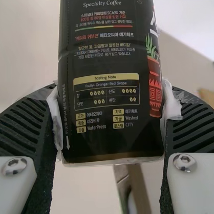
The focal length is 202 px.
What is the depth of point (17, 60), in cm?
23.1
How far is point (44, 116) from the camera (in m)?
0.09
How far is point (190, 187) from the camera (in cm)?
5.7
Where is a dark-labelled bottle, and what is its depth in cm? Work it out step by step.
Pixel: (107, 66)
Edge pixels: (58, 68), (160, 62)
Size in pixels = sqrt((160 - 58)**2 + (68 - 62)**2) = 102 px
True size ~ 5.3 cm
Distance from the camera = focal length * true size / size in pixels = 202 * 5.3 / 102 = 10.5 cm
